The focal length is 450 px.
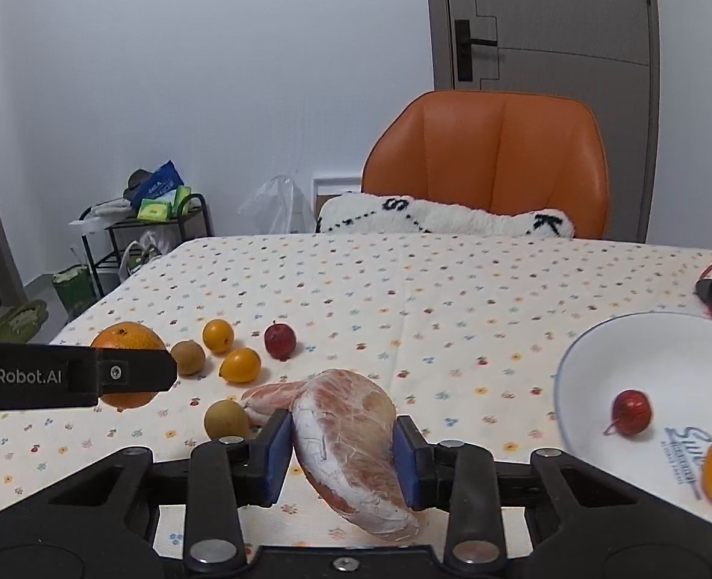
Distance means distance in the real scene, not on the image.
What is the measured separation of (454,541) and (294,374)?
0.835 ft

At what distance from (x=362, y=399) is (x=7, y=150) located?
2.929 meters

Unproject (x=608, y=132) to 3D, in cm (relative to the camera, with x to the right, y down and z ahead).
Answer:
(96.0, -60.8, 144.5)

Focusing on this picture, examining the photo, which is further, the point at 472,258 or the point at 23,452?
the point at 472,258

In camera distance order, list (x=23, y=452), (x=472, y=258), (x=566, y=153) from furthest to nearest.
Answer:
(x=566, y=153), (x=472, y=258), (x=23, y=452)

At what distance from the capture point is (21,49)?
5.560 feet

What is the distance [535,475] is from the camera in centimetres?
8.3

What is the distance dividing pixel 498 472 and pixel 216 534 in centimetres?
6.1

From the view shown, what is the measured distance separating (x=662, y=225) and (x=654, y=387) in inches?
61.07

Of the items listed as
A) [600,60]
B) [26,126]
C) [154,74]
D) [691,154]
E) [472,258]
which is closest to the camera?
[472,258]

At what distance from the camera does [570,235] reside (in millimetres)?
643

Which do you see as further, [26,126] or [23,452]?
[26,126]

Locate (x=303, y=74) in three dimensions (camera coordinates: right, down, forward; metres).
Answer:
(-0.199, -0.835, 1.601)

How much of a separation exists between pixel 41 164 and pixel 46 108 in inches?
13.20

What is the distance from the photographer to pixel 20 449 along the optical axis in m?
0.237

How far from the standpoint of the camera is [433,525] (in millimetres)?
186

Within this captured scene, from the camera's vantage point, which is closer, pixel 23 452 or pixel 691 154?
pixel 23 452

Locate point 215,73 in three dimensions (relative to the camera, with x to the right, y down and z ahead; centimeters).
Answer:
(-57.5, -90.3, 165.4)

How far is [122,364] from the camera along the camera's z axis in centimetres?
15.1

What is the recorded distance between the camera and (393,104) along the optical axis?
159.6cm

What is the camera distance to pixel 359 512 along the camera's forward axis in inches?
4.38

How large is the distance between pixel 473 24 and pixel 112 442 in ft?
5.430

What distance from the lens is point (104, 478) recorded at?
0.246 ft
